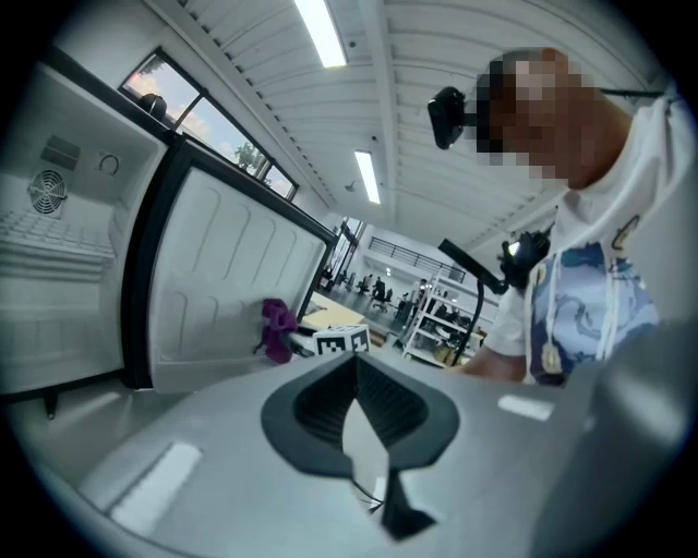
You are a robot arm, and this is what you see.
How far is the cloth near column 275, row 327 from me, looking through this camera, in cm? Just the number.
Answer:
30
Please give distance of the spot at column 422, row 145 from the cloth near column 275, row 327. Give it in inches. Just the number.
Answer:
86
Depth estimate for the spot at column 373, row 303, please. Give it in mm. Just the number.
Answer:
4242
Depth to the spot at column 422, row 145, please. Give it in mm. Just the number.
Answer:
1504
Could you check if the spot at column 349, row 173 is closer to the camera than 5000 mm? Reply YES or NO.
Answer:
YES.
